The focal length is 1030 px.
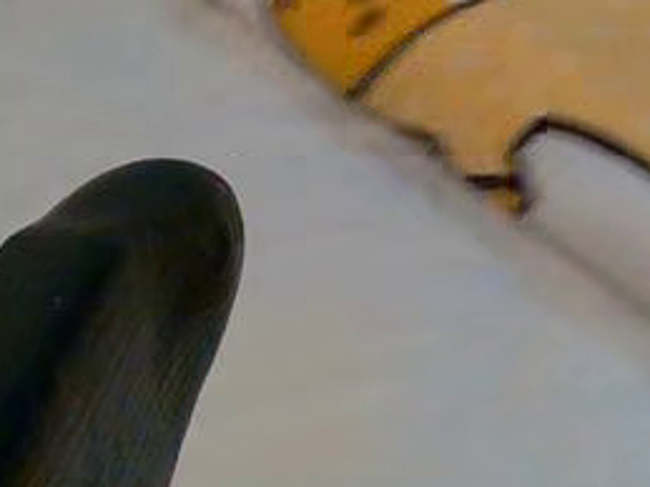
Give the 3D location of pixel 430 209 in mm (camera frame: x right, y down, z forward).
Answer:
(40, -13, 378)

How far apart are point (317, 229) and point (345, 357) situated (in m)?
0.065

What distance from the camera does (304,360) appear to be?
0.339m

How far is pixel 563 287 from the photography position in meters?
0.333

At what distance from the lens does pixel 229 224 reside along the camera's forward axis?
0.338 ft

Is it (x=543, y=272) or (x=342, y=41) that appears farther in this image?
(x=342, y=41)

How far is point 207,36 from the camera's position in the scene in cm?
51.0

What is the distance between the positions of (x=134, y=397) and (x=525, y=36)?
32.5cm

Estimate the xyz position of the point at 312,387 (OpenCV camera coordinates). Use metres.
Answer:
(-0.003, 0.045, 0.331)

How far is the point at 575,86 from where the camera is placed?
13.94 inches

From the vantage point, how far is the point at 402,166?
0.399 metres

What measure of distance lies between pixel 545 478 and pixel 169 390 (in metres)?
0.214

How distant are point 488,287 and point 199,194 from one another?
253mm

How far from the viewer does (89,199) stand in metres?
0.094

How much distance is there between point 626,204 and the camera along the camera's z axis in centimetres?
31.7

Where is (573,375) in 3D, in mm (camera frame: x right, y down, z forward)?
(75, 40, 307)

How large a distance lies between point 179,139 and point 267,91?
4.4 centimetres

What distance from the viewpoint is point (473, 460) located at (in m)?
0.295

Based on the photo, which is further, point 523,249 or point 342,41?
point 342,41

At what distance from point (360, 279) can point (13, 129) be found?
0.206 meters
